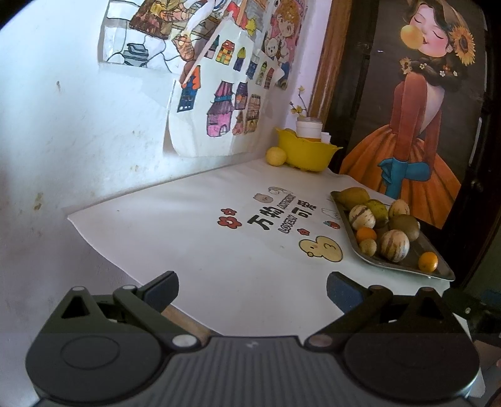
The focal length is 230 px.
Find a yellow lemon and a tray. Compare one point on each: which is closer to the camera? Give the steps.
Yellow lemon: at (275, 156), depth ≈ 64.6 cm
Tray: at (421, 245), depth ≈ 37.1 cm
Depths: 37.1 < 64.6
Closer to the camera: tray
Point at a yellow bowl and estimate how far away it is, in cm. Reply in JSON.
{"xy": [305, 154], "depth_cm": 65.3}
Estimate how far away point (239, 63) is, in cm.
38.7
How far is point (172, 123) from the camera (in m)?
0.32
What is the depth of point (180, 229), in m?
0.26
